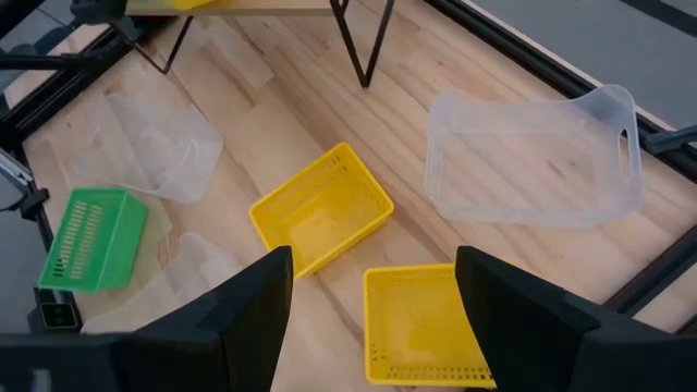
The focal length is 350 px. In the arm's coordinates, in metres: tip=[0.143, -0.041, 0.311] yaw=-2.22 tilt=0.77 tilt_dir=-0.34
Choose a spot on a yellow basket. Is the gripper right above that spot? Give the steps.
Yellow basket: pixel (330, 206)
Going straight down, the gripper lands at: (434, 313)
Error right in the picture ≈ -0.126 m
Error up in the picture ≈ 0.139 m
Picture right, in the arm's axes = (cos(yaw), sin(yaw)) = (cos(-2.22), sin(-2.22)) = (-0.605, -0.797)
Picture up, in the arm's axes = (-sin(yaw), cos(yaw)) = (0.797, -0.605)
Move = error right · picture right + error up · picture up = -0.126 · (-0.605, -0.797) + 0.139 · (0.797, -0.605) = (0.187, 0.016) m
Goal = tip + move = (0.143, -0.041) + (0.187, 0.016) = (0.330, -0.025) m
Length of the move = √(0.187² + 0.016²) = 0.188 m
Lined up (within 0.02 m)? 0.188 ≥ 0.02, so no
